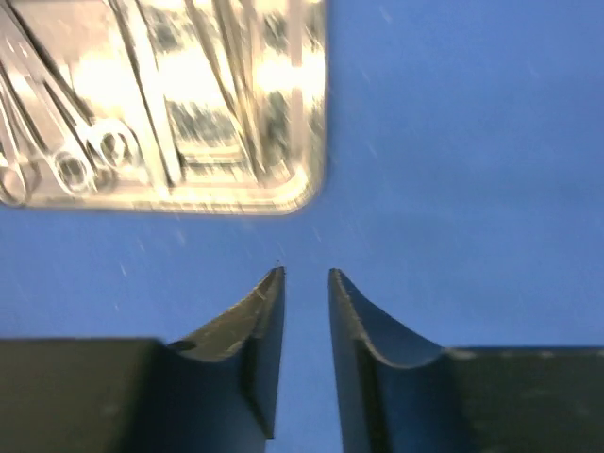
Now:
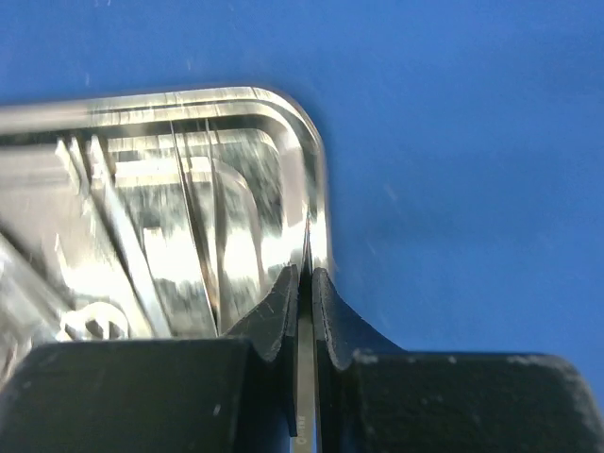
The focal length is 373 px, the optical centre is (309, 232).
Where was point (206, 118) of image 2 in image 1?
out of view
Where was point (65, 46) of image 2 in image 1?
out of view
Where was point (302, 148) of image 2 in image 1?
out of view
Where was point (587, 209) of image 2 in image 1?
[573, 35]
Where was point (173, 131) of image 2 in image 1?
out of view
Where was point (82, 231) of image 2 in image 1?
[108, 39]
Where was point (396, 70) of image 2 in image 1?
out of view
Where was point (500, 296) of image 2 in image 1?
[483, 126]
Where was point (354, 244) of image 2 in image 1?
[347, 63]
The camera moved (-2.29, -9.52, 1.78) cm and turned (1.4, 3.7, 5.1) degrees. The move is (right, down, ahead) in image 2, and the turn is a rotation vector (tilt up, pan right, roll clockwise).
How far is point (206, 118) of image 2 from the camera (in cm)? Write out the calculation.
Match in image 1: out of view, so can't triangulate
Estimated depth ~ 16.8 cm
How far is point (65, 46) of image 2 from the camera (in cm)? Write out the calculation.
Match in image 1: out of view, so can't triangulate
Estimated depth ~ 16.5 cm
